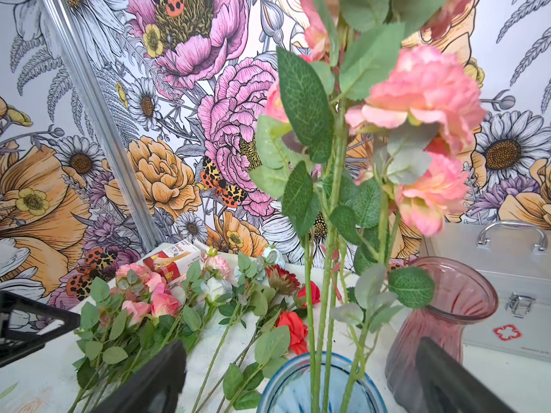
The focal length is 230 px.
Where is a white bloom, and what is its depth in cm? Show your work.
Position in the image: (515, 141)
Endpoints: (506, 112), (524, 175)
Size in pixels = √((524 − 506)² + (175 − 112)²) = 66 px
Actual size ≈ 11.7 cm
Distance from the camera = focal length × actual size / size in pixels = 230 × 11.7 / 66 = 40.8 cm
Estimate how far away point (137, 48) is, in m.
0.56
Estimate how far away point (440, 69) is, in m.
0.12
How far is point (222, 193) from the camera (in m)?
0.68
